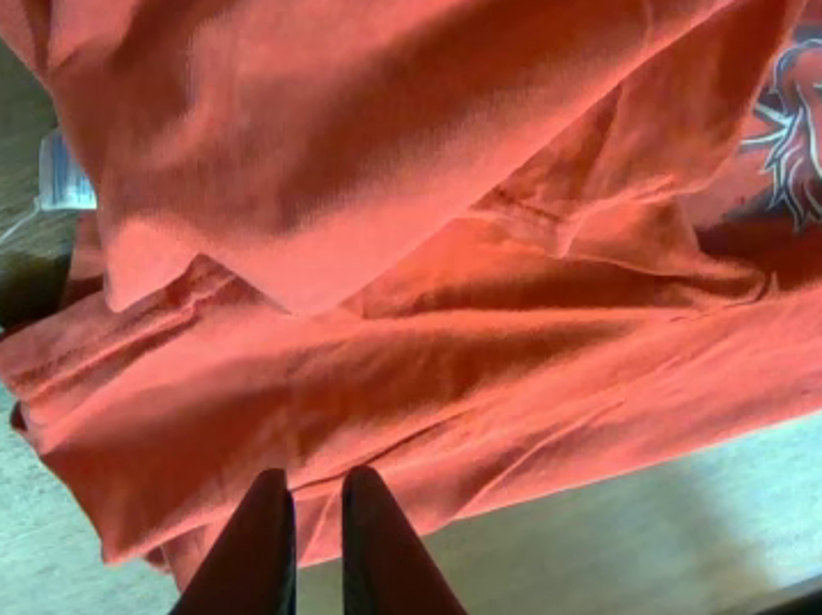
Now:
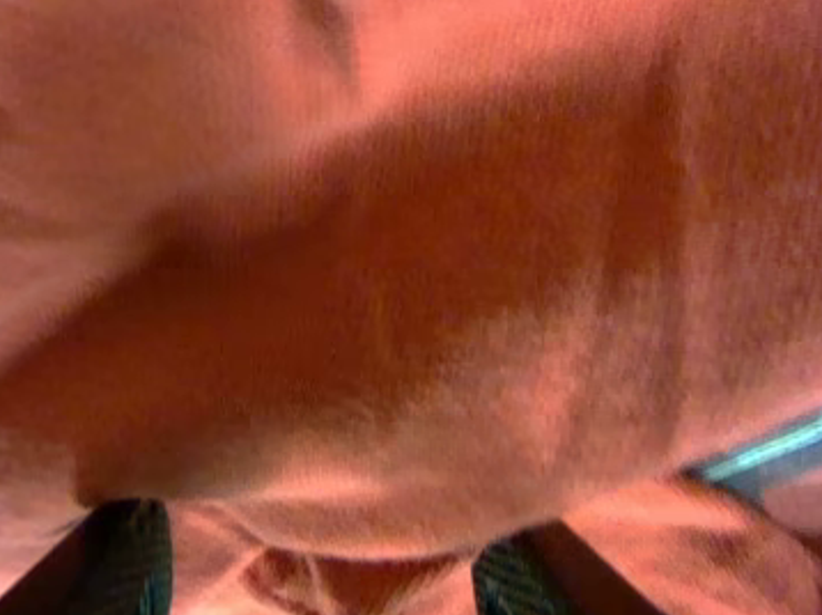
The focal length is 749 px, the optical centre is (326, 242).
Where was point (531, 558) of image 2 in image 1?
on the gripper
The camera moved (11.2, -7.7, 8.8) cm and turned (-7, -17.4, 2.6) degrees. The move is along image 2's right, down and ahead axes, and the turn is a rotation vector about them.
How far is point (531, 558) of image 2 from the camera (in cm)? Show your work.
Match in image 1: it moves with the camera, so can't triangulate
Depth by eye ≈ 6.9 cm
